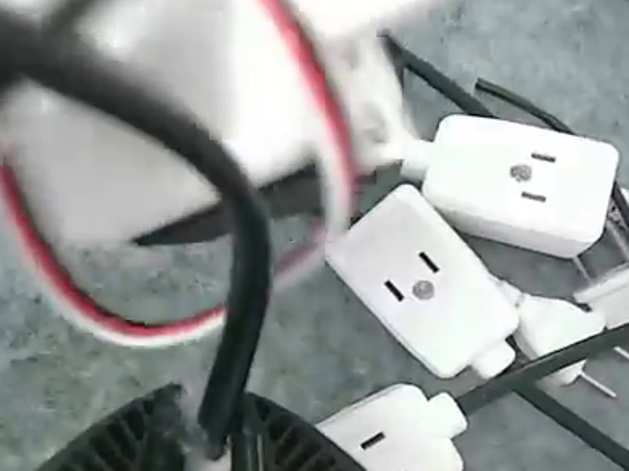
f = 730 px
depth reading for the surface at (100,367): 19.9 centimeters
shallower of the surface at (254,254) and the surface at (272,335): the surface at (254,254)
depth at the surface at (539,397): 21.8 centimeters
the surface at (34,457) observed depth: 19.1 centimeters
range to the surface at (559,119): 24.1 centimeters
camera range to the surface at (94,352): 19.9 centimeters
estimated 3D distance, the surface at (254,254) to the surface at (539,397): 13.7 centimeters
